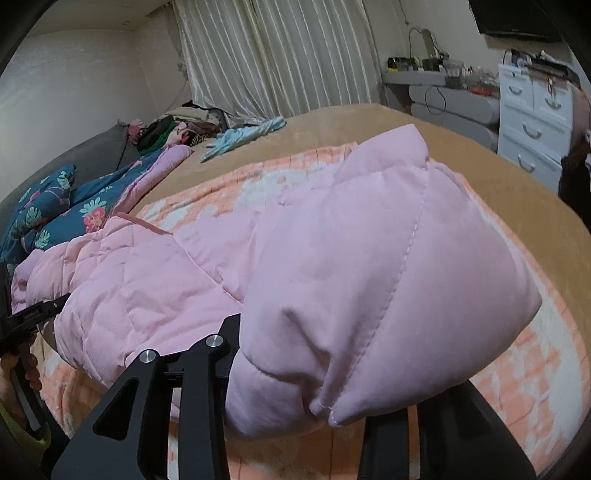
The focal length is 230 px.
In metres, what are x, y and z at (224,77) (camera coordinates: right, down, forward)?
(-0.825, -1.943, 2.056)

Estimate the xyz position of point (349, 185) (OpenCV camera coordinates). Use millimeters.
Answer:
(17, -18, 68)

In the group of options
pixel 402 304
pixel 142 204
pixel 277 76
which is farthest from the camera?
pixel 277 76

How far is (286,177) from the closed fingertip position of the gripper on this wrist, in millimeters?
474

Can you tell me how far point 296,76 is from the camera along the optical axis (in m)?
2.111

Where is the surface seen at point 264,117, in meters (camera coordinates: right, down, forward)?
(-0.357, -1.495, 2.411)

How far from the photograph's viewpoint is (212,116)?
6.860 ft

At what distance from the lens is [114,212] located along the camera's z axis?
0.736 m

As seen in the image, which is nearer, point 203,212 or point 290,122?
point 203,212

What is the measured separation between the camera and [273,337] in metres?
0.059

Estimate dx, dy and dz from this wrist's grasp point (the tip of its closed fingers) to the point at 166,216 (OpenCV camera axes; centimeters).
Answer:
(-39.5, -11.7, 49.1)

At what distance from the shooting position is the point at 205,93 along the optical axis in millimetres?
2143

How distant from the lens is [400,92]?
2044 millimetres

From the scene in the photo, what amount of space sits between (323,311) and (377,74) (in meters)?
2.981

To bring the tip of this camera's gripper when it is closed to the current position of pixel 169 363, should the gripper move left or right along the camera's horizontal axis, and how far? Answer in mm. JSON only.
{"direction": "left", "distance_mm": 49}

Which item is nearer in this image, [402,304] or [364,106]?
[402,304]

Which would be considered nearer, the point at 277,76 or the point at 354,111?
the point at 354,111

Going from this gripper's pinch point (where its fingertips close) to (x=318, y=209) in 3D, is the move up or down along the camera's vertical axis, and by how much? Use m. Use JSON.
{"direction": "up", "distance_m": 0.047}

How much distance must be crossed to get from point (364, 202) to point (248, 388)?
0.211 ft

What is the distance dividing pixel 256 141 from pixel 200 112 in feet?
5.079

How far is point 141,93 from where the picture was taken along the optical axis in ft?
6.421

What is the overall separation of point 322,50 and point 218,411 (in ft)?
9.558

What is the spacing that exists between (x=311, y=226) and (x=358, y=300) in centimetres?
2.7

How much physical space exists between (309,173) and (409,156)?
1.615ft

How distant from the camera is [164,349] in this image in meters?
0.121

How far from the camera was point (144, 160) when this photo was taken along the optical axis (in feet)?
3.712

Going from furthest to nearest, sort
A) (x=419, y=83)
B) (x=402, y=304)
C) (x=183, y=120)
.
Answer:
(x=183, y=120)
(x=419, y=83)
(x=402, y=304)
